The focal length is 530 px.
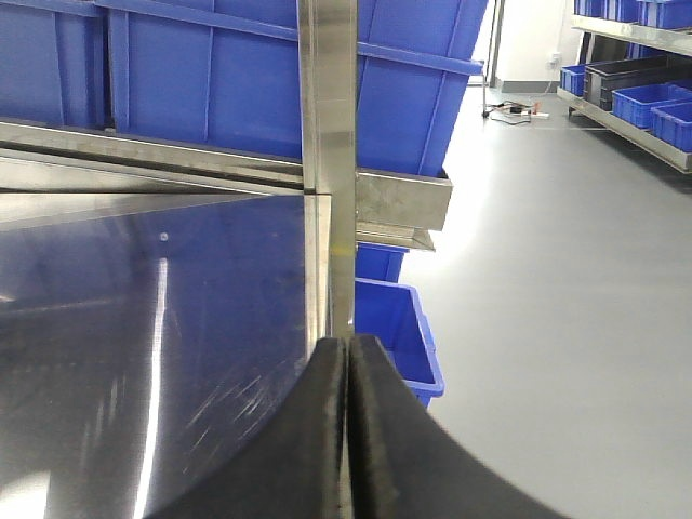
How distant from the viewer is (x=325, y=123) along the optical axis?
0.620 meters

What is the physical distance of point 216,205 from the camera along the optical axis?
0.602 meters

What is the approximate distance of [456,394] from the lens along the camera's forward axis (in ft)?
4.868

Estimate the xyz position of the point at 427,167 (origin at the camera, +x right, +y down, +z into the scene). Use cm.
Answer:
(11.3, -10.5, 74.5)

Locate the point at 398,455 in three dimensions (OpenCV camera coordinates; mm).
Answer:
(7, 29, 73)

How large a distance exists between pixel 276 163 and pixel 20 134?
1.033 feet

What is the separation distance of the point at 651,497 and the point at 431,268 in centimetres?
109.3

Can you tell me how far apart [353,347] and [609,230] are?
2.616 m

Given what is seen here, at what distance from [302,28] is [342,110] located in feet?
0.317

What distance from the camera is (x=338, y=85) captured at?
600mm

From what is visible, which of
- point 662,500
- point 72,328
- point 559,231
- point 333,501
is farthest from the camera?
point 559,231

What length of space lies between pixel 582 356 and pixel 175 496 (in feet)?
5.256

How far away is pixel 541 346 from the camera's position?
167.7cm

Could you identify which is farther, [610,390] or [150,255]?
[610,390]

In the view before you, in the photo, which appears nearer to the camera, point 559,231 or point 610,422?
point 610,422

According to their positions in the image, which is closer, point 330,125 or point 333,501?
point 333,501

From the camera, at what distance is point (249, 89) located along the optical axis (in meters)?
0.690

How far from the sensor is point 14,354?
0.361m

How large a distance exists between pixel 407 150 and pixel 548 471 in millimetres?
917

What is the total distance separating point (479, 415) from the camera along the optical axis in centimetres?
141.2

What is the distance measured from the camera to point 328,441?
7.6 centimetres

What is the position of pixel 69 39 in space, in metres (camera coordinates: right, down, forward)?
(-0.338, -0.248, 0.658)

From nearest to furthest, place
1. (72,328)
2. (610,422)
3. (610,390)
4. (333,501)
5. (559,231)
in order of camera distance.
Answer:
(333,501), (72,328), (610,422), (610,390), (559,231)
